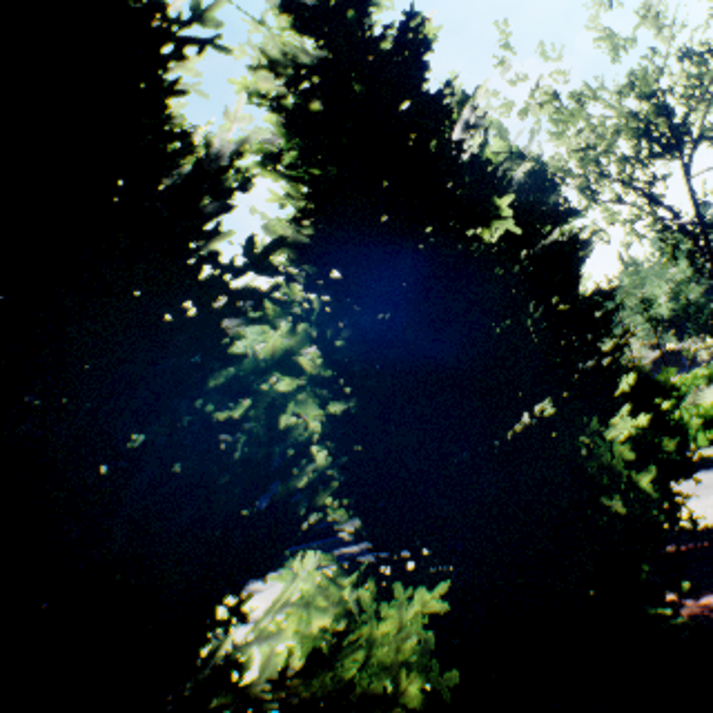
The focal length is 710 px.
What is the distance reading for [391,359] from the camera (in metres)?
8.35

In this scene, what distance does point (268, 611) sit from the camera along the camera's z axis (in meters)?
5.67

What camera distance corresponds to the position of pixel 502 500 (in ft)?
26.3

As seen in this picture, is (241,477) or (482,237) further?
(482,237)

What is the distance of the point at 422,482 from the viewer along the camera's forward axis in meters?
8.65

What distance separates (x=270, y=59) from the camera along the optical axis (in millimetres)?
9292

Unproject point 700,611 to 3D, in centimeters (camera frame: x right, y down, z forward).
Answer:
(402, 295, 847)

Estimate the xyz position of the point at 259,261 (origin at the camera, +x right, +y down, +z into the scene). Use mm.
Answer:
(-591, -603, 4565)

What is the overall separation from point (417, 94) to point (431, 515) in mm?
5439

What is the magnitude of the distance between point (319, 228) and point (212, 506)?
5247mm

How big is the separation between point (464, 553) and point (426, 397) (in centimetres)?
220

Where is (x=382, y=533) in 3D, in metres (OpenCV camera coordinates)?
(0.39, 2.19, 9.73)

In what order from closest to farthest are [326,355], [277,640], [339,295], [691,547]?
[277,640] → [339,295] → [326,355] → [691,547]

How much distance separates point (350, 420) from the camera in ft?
30.4

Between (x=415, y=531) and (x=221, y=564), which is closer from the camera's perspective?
(x=221, y=564)

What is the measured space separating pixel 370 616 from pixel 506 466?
427 cm

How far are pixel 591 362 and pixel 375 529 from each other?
7.48m

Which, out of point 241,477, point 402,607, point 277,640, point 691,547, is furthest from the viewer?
point 691,547

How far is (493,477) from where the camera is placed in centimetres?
844

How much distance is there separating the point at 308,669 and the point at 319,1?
8.57 metres

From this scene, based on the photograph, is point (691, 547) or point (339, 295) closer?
point (339, 295)

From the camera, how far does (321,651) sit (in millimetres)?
4594

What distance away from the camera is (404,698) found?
14.5 feet
